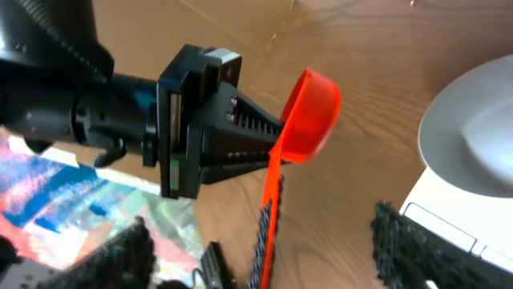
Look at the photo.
Q: How far does the orange scoop sit from the gripper fingertips?
A: ~3.6 inches
